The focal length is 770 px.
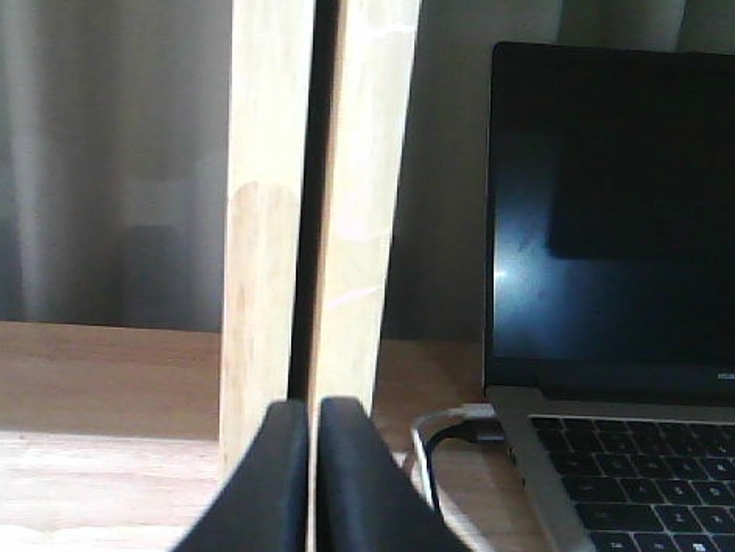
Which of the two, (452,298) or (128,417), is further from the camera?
(452,298)

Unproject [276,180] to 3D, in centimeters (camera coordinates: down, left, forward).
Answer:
(-2.4, 2.2, 18.7)

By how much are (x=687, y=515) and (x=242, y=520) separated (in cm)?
33.3

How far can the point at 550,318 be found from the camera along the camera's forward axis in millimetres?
475

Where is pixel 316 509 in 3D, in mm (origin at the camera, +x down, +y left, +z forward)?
(32, 7, 106)

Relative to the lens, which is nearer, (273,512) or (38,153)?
(273,512)

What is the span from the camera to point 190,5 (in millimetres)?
527

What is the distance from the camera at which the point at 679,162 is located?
0.47 meters

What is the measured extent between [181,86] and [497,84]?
0.23 metres

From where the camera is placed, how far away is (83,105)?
0.54m

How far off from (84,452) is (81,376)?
8.0 cm

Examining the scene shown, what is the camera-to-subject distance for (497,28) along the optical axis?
0.52 m

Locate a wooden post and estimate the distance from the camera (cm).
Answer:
(366, 172), 18.9 cm

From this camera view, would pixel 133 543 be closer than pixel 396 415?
Yes

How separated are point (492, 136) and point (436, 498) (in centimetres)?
21.7

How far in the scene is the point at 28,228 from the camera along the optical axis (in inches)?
21.75

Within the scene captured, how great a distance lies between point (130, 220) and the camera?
0.56 meters

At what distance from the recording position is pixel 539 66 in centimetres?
46.2
